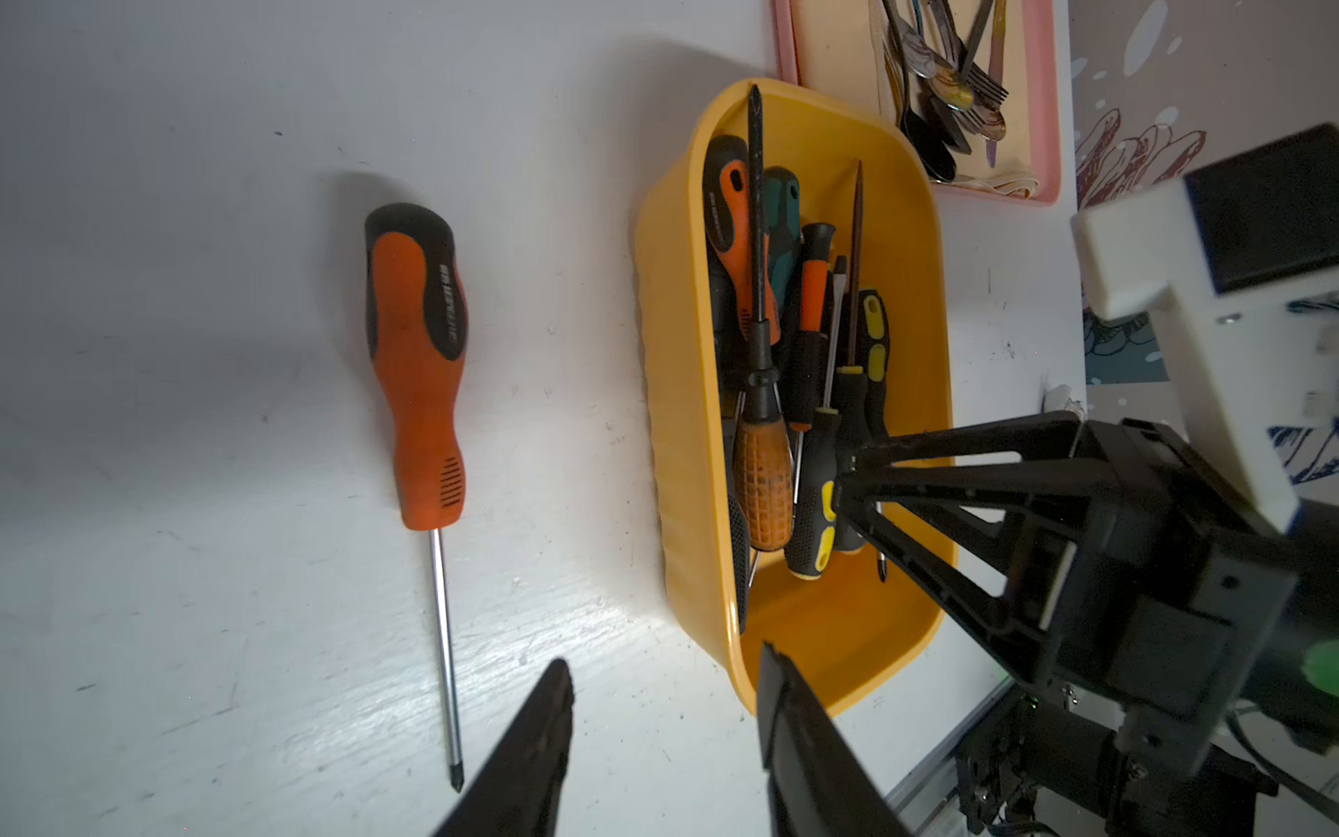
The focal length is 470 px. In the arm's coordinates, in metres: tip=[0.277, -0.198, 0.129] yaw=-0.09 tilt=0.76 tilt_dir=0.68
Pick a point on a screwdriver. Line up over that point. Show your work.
Screwdriver: pixel (415, 298)
Where the gripper would land: (507, 552)
Offset right in the image ≈ -0.037 m
Offset up in the image ≈ 0.085 m
Image right, in the arm's axes = (cos(yaw), sin(yaw)) = (cos(-0.09), sin(-0.09)) = (0.996, -0.090)
Image up, in the arm's axes = (-sin(yaw), cos(yaw)) = (0.090, 0.996)
Move = offset right · image right + offset up · image up = -0.037 · (0.996, -0.090) + 0.085 · (0.090, 0.996) = (-0.029, 0.088) m
Target = tip + move = (0.277, -0.198) + (-0.029, 0.088) = (0.248, -0.110) m
Length of the move = √((-0.029)² + 0.088²) = 0.093 m
Lined up before the move (within 0.02 m)? 0.093 ≥ 0.02, so no
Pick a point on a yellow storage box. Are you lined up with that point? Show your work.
Yellow storage box: pixel (853, 626)
Where the gripper would land: (507, 552)
Offset right in the image ≈ 0.164 m
Offset up in the image ≈ -0.049 m
Image right, in the arm's axes = (cos(yaw), sin(yaw)) = (cos(-0.09), sin(-0.09)) = (0.996, -0.090)
Image up, in the arm's axes = (-sin(yaw), cos(yaw)) = (0.090, 0.996)
Move = offset right · image right + offset up · image up = 0.164 · (0.996, -0.090) + (-0.049) · (0.090, 0.996) = (0.159, -0.064) m
Target = tip + move = (0.277, -0.198) + (0.159, -0.064) = (0.436, -0.262) m
Length of the move = √(0.159² + (-0.064)²) = 0.171 m
Lined up (within 0.02 m)? 0.171 ≥ 0.02, so no
